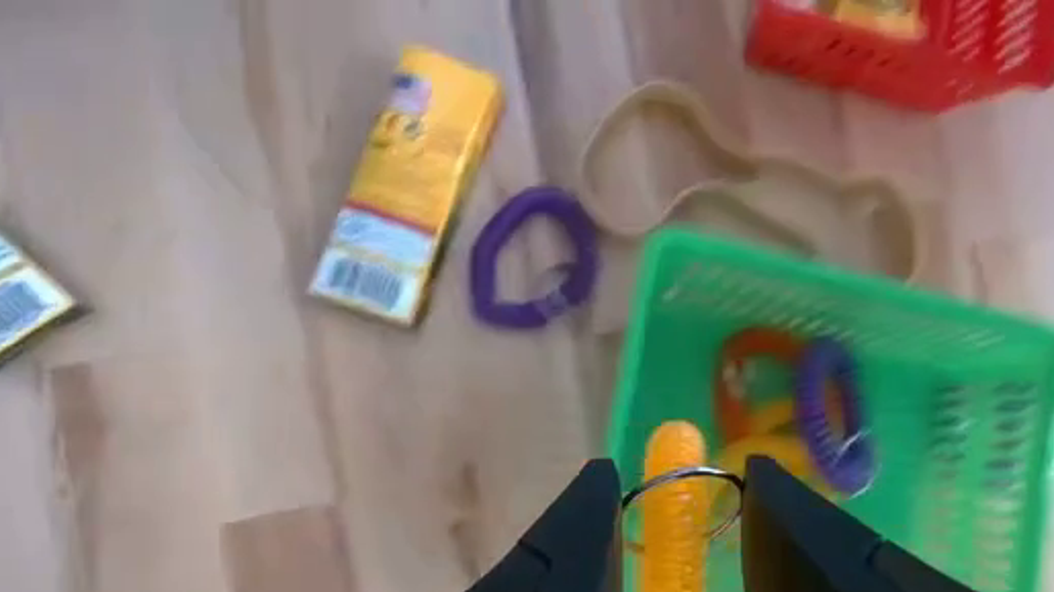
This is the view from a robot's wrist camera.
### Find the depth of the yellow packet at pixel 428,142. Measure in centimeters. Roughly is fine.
23 cm

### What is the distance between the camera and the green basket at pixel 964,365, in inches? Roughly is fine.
10 in

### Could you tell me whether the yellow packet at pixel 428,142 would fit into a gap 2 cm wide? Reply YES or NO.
NO

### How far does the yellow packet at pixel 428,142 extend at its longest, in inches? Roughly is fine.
4 in

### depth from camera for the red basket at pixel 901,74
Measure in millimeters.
252 mm

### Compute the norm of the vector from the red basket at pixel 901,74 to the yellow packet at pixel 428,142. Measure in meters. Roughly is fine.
0.18 m

